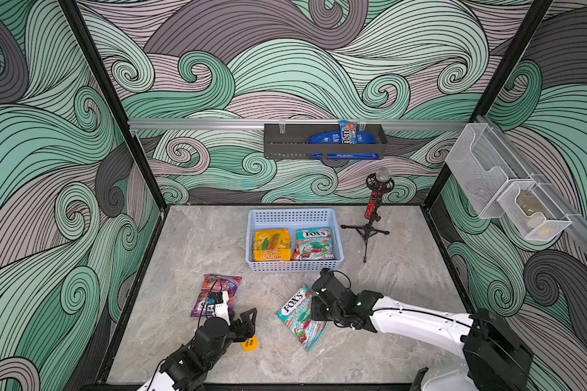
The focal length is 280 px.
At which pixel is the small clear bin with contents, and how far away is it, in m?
(536, 217), 0.647 m
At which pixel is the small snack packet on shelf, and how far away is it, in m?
(348, 128), 0.925 m
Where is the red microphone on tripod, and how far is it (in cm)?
(381, 182), 96.0 cm
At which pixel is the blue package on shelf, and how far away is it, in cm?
(363, 137), 94.5 cm
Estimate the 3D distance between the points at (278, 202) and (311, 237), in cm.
28.0
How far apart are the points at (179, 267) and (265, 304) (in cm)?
35.3
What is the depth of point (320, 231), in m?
1.09
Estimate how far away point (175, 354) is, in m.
0.64
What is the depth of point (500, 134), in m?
0.85
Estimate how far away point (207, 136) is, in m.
1.03
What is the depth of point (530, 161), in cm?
75.8
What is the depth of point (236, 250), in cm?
108.6
